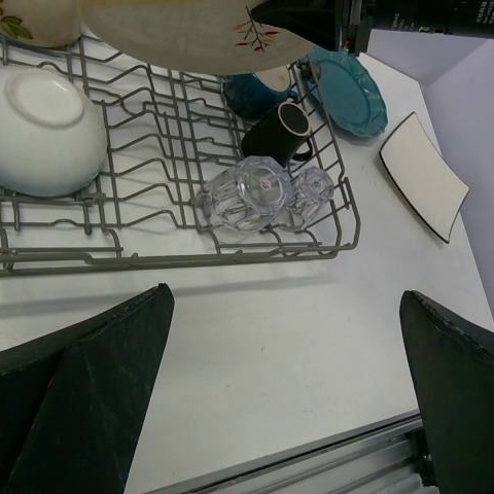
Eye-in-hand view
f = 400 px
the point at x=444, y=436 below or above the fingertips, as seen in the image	below
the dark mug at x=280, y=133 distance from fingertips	37.6 centimeters
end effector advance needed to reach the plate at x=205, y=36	31.0 centimeters
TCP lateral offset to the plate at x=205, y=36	left 8.8 centimeters
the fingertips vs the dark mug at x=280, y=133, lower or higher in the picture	lower
